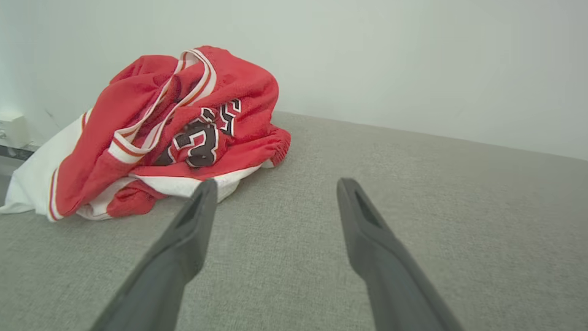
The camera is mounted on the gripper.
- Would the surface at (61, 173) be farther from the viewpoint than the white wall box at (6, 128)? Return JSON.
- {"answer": false}
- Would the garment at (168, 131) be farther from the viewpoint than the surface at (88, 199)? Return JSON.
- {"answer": true}
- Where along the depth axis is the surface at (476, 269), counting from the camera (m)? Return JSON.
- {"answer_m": 0.237}
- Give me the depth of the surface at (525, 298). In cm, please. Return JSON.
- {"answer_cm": 22.0}
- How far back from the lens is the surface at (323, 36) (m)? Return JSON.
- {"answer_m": 0.604}
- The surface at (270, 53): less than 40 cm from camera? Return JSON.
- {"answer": false}
